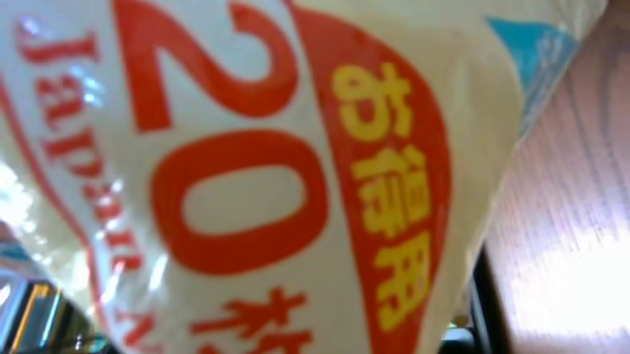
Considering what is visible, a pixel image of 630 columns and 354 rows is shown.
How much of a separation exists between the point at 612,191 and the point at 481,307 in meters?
0.146

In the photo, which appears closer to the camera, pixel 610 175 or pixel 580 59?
pixel 610 175

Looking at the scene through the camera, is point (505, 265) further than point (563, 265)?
Yes

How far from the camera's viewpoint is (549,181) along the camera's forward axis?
0.274 m

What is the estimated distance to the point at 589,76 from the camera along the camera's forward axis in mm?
260

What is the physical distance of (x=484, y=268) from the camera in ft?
1.046

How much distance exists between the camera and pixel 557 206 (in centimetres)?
26.5

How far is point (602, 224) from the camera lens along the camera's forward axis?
0.234 metres

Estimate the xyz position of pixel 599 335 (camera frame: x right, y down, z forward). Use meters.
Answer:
(0.205, 0.114, 0.226)

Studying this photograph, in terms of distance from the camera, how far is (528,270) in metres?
0.279

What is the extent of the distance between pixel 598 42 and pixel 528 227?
0.532 feet

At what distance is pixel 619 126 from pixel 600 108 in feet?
0.067

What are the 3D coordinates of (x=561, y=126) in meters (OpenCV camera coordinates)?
(0.216, -0.043, 0.273)

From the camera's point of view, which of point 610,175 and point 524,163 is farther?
point 524,163

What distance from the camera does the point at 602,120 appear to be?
24.5 centimetres

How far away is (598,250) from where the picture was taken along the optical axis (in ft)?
0.768

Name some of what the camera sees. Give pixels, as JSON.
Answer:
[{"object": "bag", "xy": [247, 177]}]
